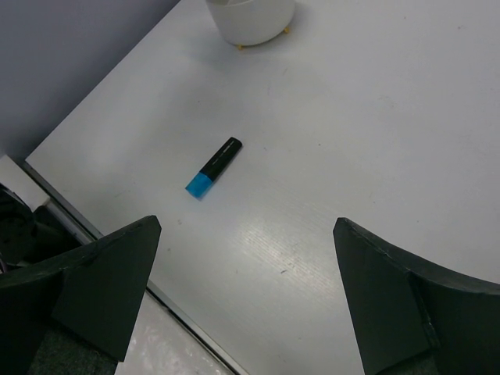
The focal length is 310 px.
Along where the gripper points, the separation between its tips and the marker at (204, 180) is 20 cm.
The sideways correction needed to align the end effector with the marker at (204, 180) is 7 cm left.
